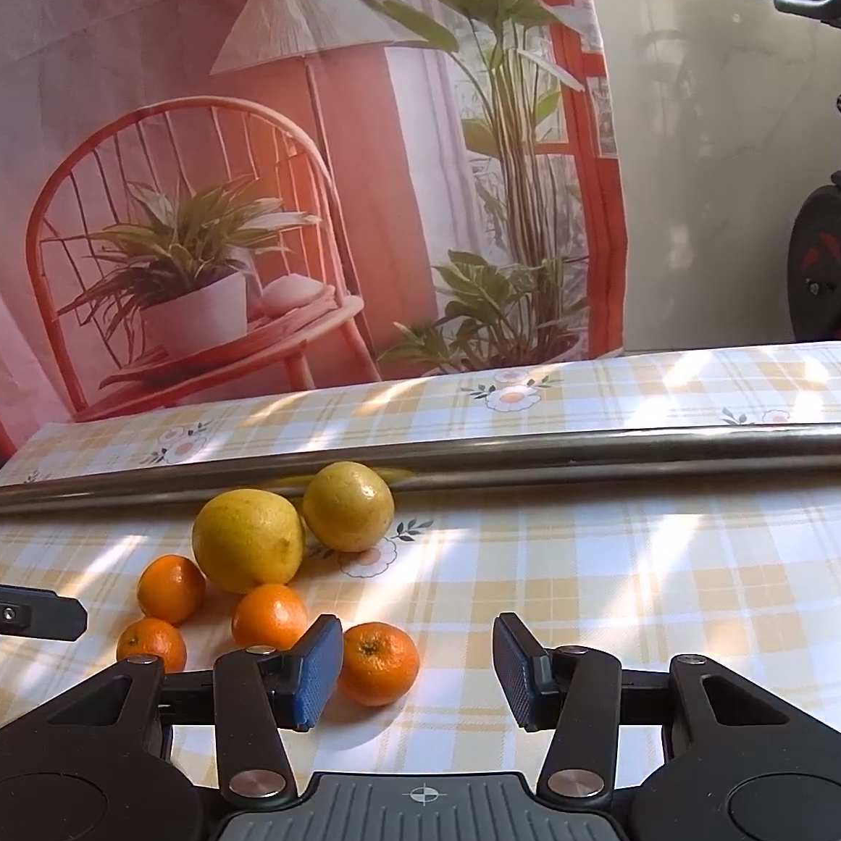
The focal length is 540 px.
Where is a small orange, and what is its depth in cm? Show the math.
Position in the image: (379, 657)
Edges: (374, 706), (385, 623)
Size in pixels = sqrt((385 - 374)^2 + (706 - 623)^2) = 84 px
True size ≈ 3.5 cm
Distance = focal length * true size / size in pixels = 540 * 3.5 / 84 = 22.5 cm
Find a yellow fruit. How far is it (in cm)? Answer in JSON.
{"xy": [247, 533], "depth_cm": 25.5}
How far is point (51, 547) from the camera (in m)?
0.361
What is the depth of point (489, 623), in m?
0.241
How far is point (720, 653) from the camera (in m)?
0.198
